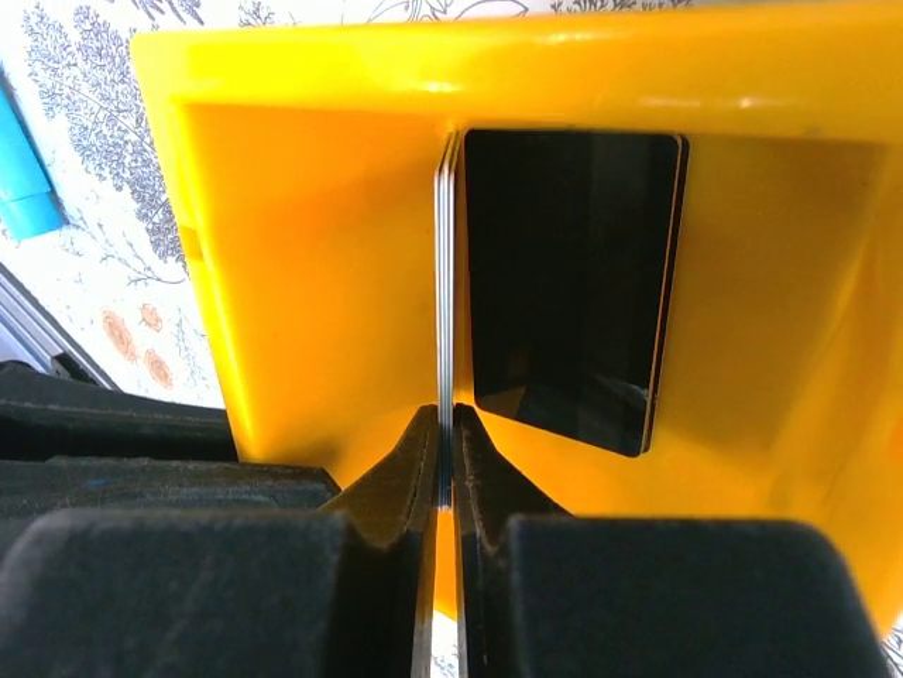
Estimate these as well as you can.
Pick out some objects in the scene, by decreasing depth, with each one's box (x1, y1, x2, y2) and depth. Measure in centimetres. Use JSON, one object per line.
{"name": "blue marker", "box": [0, 92, 62, 240], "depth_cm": 29.8}
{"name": "yellow plastic tray", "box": [133, 1, 903, 631], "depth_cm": 10.7}

